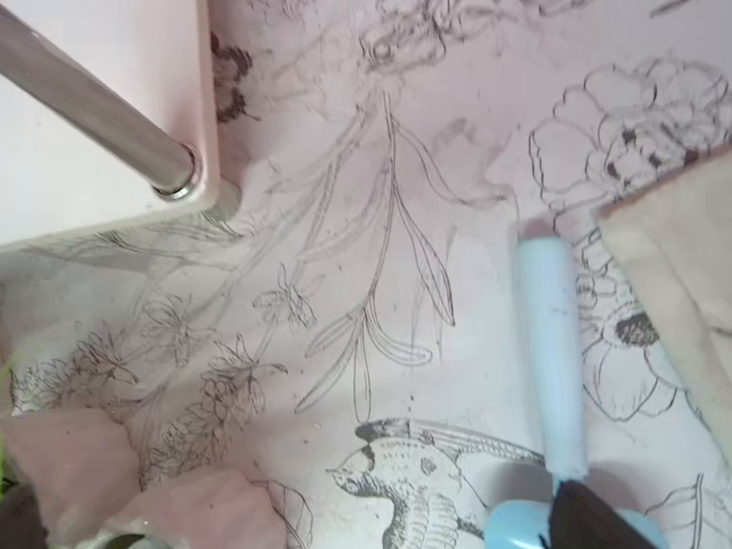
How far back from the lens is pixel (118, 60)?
about 27 cm
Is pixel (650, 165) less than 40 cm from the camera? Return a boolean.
true
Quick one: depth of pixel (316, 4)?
about 33 cm
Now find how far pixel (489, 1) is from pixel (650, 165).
about 12 cm
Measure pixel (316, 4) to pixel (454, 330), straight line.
about 21 cm
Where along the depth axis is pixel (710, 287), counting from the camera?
about 27 cm
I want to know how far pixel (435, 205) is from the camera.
about 30 cm
